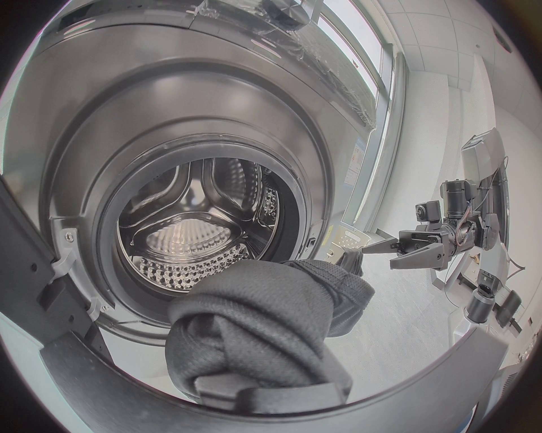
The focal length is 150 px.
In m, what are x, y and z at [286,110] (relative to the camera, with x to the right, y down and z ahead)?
(0.019, -0.125, 0.150)

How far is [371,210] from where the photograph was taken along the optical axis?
1781 millimetres

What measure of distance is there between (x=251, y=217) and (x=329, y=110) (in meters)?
0.464

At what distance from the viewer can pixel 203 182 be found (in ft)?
1.290

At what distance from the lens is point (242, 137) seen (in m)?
0.141

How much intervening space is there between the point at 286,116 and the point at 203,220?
40.7cm

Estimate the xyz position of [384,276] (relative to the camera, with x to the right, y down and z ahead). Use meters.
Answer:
(0.977, 0.521, 1.013)

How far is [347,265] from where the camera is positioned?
0.567 metres

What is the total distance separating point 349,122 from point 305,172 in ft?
0.432

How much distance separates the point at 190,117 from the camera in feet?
0.345

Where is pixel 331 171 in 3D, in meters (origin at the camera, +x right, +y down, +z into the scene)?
(0.107, -0.080, 0.242)

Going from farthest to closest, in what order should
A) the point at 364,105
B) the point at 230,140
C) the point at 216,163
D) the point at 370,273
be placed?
the point at 370,273 → the point at 216,163 → the point at 364,105 → the point at 230,140

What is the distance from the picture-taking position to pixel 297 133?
175mm

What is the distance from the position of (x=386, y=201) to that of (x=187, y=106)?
2418mm

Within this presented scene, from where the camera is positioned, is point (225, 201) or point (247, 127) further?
point (225, 201)

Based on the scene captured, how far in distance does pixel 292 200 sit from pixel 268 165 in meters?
0.083

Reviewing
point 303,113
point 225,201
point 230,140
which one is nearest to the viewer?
point 230,140

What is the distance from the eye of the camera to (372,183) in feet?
5.456

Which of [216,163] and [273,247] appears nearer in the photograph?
[273,247]

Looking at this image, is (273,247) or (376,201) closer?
(273,247)

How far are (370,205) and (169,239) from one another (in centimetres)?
217.7

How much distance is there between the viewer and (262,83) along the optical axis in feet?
0.386

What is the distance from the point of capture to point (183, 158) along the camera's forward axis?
0.114 metres
